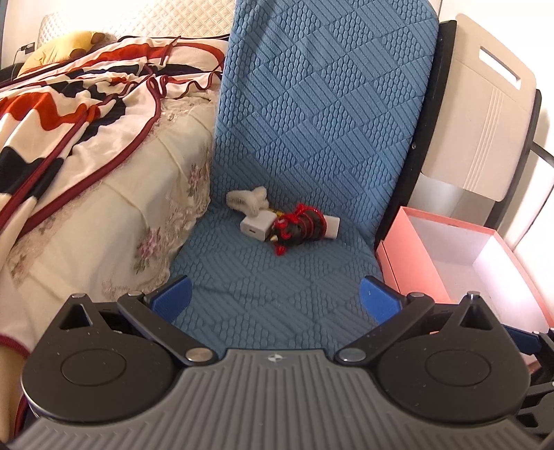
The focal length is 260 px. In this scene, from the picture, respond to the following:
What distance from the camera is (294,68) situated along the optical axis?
1.280 ft

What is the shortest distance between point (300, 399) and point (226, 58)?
494 mm

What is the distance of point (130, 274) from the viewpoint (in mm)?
296

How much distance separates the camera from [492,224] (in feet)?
1.699

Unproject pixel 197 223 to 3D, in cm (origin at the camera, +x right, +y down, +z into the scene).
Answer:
(-16.2, 1.0, 50.8)

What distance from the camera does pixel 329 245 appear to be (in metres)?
0.528

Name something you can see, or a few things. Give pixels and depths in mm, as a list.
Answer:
- red-and-black toy (301, 227): 486 mm
- white charger cube (256, 227): 488 mm
- blue chair seat (263, 277): 433 mm
- white block (331, 227): 523 mm
- beige folded board (485, 111): 374 mm
- box (426, 263): 356 mm

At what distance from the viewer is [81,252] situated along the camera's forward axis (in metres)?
0.213

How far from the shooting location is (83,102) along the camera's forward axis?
1.243 feet

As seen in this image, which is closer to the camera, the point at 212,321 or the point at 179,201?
the point at 212,321

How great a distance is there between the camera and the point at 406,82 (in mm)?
378

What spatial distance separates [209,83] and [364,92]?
0.481 meters

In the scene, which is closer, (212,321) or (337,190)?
(212,321)

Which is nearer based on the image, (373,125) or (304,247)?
(373,125)

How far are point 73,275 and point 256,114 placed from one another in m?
0.393

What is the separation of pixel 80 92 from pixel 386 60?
0.658 meters

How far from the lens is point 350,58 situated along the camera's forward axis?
374mm

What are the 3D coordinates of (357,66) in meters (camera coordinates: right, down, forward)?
(0.138, -0.263, 0.379)
